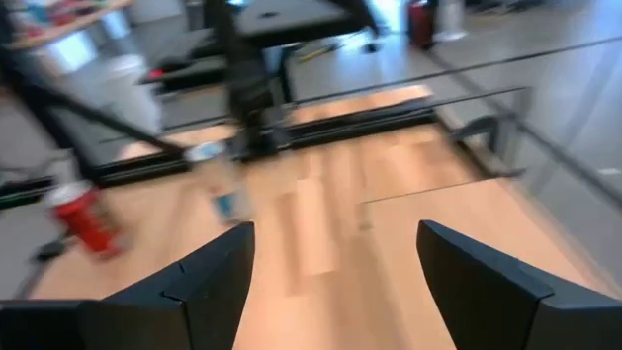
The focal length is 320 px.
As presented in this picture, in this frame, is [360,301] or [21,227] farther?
[21,227]

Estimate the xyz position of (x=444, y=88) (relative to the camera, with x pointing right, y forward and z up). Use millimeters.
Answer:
(1088, 2603, 704)

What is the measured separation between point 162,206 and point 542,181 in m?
1.783

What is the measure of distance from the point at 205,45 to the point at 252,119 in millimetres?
644

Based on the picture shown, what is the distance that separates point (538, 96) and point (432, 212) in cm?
244.0

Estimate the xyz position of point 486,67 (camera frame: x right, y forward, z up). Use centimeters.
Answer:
(152.2, 277.2, 93.2)

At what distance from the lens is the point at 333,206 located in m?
0.521

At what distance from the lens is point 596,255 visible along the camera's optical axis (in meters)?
1.257

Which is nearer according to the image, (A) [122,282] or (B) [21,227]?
(A) [122,282]

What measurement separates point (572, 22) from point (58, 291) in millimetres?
4368

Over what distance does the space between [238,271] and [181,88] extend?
1.103 m

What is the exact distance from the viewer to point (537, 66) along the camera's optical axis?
8.595 ft

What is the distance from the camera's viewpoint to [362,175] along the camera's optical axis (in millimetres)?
567

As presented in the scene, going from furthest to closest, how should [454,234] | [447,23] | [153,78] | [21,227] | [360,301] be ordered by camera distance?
[447,23]
[153,78]
[21,227]
[360,301]
[454,234]

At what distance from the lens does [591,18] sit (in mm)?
3170

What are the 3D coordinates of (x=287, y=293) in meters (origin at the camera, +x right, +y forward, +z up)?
(-0.031, 0.409, -0.152)

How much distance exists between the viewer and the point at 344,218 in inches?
19.44

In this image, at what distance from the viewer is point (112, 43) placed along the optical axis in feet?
12.479

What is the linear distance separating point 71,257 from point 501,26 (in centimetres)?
425.6

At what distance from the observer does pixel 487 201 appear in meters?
0.412

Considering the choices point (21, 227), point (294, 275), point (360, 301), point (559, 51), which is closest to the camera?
point (360, 301)

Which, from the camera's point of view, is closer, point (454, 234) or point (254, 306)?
point (454, 234)

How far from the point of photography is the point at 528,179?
1.649 meters
